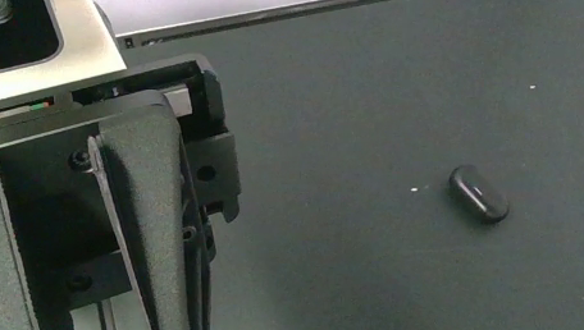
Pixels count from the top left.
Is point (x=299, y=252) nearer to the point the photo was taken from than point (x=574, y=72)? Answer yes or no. yes
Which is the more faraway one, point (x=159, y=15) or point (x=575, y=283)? point (x=159, y=15)
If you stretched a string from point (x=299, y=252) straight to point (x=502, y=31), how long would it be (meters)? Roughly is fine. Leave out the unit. 0.42
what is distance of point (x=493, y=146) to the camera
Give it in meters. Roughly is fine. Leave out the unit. 0.61
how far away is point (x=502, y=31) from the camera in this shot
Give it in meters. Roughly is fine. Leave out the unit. 0.72
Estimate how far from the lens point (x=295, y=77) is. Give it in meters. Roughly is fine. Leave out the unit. 0.64
